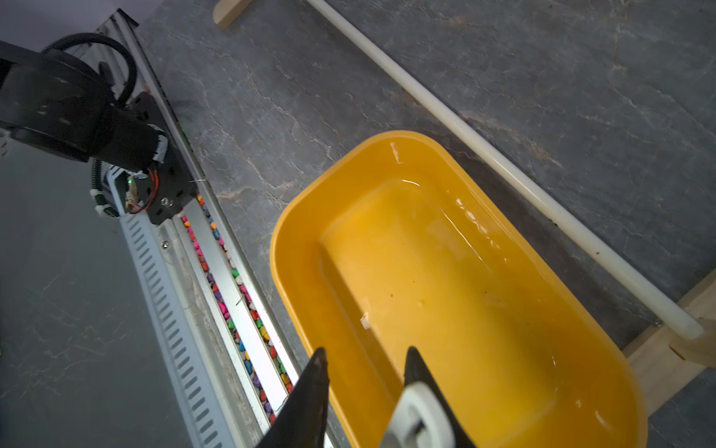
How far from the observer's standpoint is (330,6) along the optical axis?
0.32m

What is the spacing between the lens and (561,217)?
8.28 inches

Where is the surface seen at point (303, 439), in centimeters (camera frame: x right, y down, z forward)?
(-1.3, 4.6, 6.2)

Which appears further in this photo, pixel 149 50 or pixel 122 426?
pixel 149 50

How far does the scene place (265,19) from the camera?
364 millimetres

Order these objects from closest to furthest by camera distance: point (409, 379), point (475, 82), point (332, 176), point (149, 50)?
1. point (409, 379)
2. point (332, 176)
3. point (475, 82)
4. point (149, 50)

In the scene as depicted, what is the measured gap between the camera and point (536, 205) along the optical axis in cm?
21.9

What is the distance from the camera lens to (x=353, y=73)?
1.004 ft

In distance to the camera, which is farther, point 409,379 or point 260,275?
point 260,275

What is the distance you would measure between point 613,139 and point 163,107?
1.774 ft

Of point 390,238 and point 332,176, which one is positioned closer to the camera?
point 332,176

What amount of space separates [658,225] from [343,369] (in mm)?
277

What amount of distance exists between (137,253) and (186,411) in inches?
7.51

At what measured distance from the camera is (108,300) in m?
0.34

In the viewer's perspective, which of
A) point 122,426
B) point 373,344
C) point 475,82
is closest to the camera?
point 373,344

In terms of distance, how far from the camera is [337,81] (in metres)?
0.31

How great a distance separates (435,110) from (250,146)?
8.79 inches

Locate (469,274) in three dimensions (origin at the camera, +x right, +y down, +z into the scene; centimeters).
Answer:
(9.9, 4.1, 23.3)

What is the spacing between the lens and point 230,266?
31.2cm

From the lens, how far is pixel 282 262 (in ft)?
0.73

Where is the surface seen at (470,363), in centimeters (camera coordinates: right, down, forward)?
(9.4, 10.8, 22.0)

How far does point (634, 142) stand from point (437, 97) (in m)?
0.17

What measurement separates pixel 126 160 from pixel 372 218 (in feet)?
1.00
